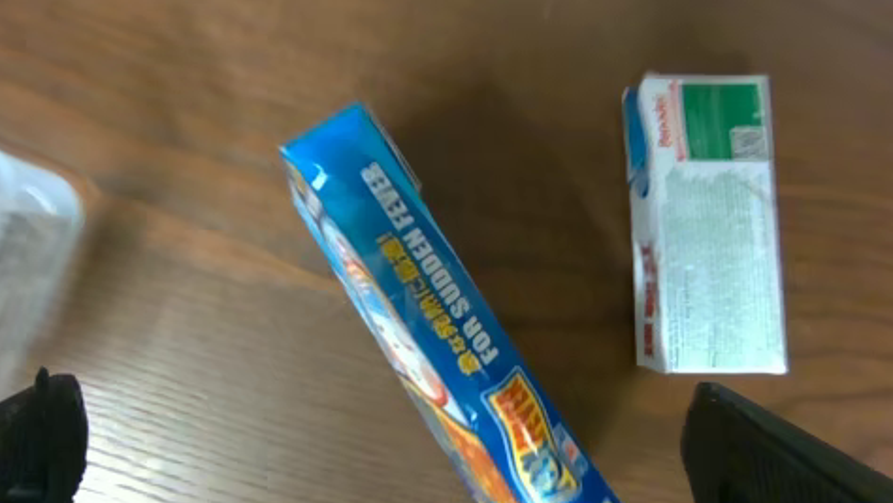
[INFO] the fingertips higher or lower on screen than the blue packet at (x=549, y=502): higher
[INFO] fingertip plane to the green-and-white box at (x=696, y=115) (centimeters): 17
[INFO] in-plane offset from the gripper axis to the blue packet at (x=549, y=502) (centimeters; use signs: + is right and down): (4, 6)
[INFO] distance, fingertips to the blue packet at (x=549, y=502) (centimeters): 8
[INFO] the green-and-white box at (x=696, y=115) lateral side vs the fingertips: right
